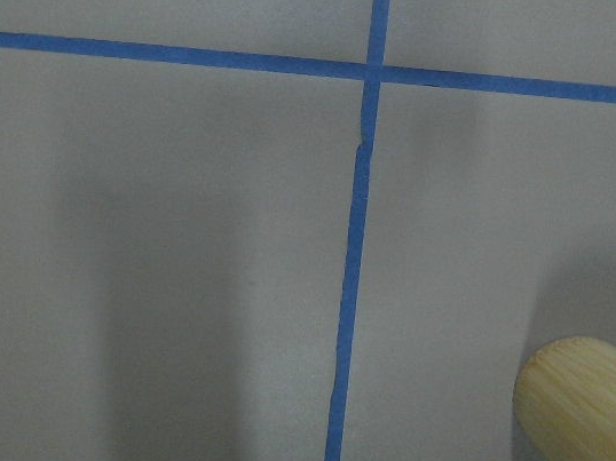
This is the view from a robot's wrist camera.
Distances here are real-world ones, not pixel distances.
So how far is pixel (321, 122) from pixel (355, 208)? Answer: 5.8 centimetres
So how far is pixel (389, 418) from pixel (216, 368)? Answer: 11.6 centimetres
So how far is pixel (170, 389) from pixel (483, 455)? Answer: 20.8 centimetres
